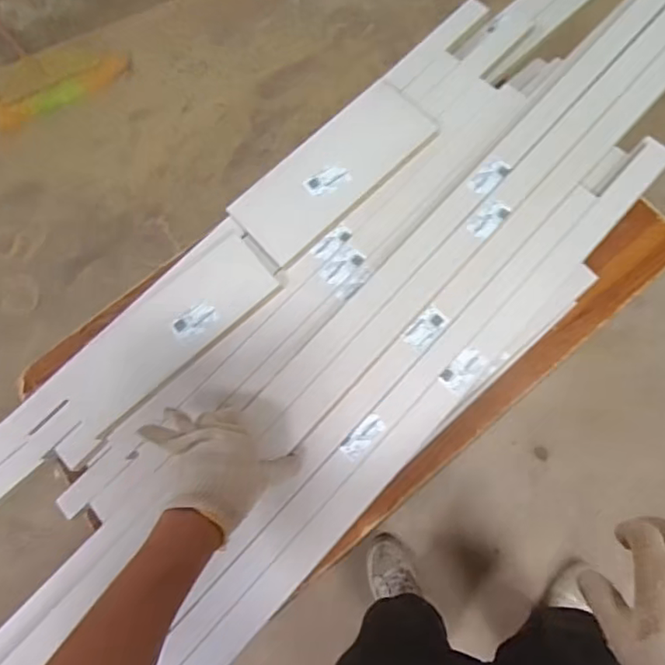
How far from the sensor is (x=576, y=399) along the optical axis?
1353 millimetres

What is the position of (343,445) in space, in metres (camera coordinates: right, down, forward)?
(0.018, 0.133, 0.691)

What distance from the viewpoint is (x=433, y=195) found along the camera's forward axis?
28.87 inches

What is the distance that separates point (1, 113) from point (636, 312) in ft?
6.320

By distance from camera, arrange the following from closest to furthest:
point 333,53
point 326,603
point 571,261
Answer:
point 571,261 < point 326,603 < point 333,53

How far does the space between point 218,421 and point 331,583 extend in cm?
80.0

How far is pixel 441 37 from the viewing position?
0.780 m

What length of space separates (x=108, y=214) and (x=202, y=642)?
1.377 m

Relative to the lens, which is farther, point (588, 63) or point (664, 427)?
point (664, 427)

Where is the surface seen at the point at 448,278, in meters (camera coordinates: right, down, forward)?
(0.153, -0.072, 0.698)

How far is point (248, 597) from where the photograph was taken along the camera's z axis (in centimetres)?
68.5

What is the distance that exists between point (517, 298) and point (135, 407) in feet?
1.682

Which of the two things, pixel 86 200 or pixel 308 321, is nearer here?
pixel 308 321

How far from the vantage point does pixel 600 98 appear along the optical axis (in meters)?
0.700

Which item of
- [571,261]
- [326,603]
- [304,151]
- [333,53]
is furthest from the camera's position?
[333,53]

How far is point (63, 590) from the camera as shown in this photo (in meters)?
0.737

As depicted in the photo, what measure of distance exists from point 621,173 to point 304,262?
1.472 feet

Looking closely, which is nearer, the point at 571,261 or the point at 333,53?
the point at 571,261

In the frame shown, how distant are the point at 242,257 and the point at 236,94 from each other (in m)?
1.170

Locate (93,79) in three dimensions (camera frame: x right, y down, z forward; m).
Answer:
(-0.724, -0.787, 1.738)

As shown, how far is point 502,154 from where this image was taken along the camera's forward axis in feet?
2.320

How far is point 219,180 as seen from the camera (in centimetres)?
170.8

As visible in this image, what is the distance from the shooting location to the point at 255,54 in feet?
5.609
